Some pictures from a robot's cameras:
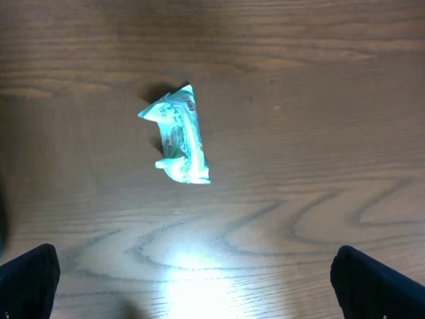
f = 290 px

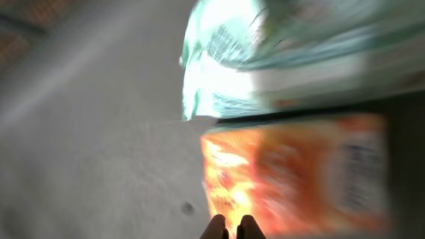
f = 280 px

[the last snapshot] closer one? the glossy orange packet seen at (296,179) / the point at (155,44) The glossy orange packet seen at (296,179).
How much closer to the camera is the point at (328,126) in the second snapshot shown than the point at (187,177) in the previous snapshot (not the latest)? 26.4 centimeters.
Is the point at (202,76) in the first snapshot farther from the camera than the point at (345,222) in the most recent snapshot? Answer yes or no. Yes.
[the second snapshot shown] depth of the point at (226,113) 13.1 centimeters.
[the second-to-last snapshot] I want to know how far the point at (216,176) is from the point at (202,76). 13.4 centimeters.
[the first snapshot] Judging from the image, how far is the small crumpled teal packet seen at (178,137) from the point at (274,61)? 17.0 centimeters.
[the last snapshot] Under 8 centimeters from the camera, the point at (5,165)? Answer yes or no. No.
